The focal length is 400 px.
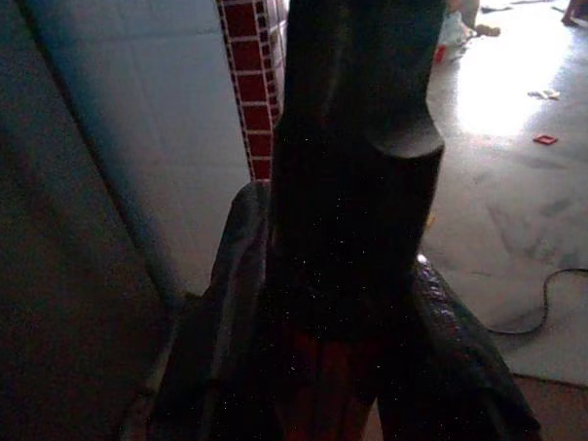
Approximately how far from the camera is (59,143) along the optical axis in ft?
2.111

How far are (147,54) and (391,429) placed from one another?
71.2cm

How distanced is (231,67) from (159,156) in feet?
0.832

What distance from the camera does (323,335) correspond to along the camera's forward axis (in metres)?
0.067

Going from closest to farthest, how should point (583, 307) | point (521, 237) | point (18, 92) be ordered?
point (18, 92)
point (583, 307)
point (521, 237)

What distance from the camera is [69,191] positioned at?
0.666 m

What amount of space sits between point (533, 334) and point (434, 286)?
1020 mm

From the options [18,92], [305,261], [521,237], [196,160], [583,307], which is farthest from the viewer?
[521,237]

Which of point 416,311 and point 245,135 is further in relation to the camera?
point 245,135

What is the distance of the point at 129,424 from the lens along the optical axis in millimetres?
837

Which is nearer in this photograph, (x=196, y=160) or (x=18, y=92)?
(x=18, y=92)

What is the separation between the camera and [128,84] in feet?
2.297

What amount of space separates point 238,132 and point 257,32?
169mm

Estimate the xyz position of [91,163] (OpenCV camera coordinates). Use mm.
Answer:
(-362, -103, 704)

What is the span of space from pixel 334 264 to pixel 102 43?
0.757 metres

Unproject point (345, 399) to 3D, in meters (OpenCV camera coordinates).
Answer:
(0.010, 0.035, 0.076)

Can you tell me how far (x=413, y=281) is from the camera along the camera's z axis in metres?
0.068

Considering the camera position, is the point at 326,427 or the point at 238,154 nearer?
the point at 326,427

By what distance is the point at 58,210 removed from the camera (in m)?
0.649

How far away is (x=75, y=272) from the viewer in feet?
2.246

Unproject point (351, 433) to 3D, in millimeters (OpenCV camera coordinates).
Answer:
(12, 45, 83)

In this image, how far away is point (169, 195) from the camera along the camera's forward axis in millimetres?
827
